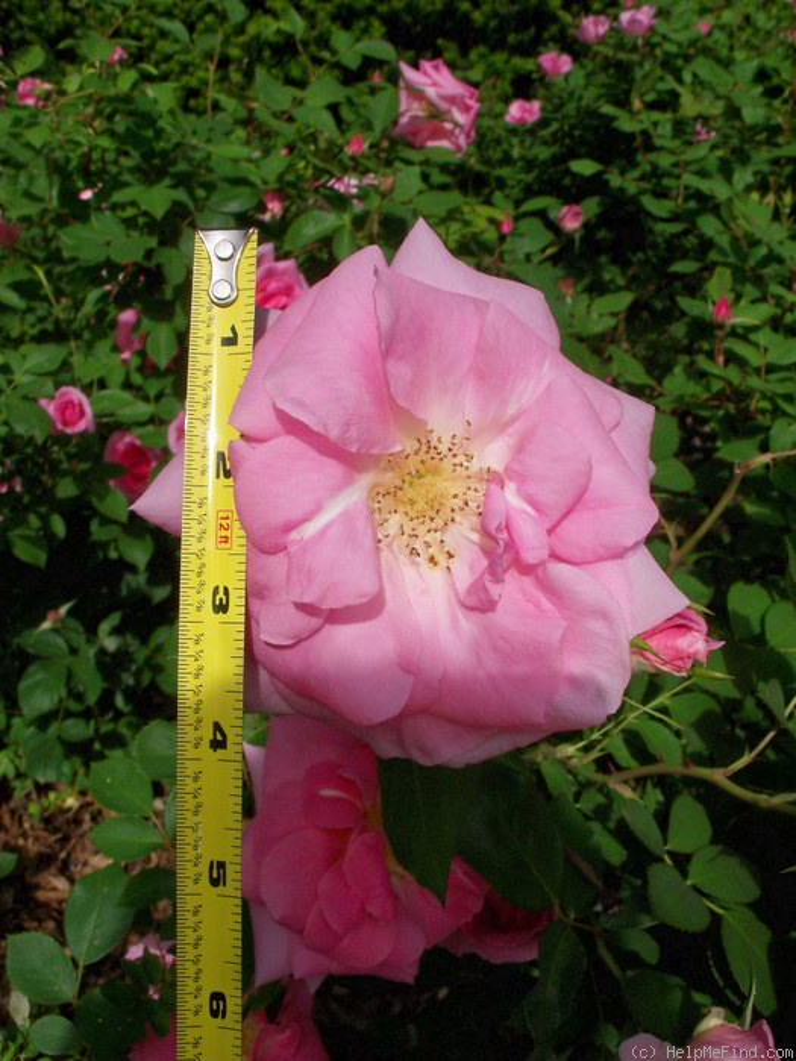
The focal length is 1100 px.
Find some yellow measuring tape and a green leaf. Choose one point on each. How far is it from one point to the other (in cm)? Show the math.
Yellow measuring tape: at (213, 647), depth ≈ 21.5 cm
Green leaf: at (425, 817), depth ≈ 20.0 cm
Offset across the image ≈ 5.1 cm
Depth offset = 21.5 − 20.0 = 1.5 cm
Distance = √(offset across the image² + depth offset²) = √(5.1² + 1.5²) = 5.3 cm
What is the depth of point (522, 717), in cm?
18.4
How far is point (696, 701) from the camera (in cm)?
26.9
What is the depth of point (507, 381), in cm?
20.3
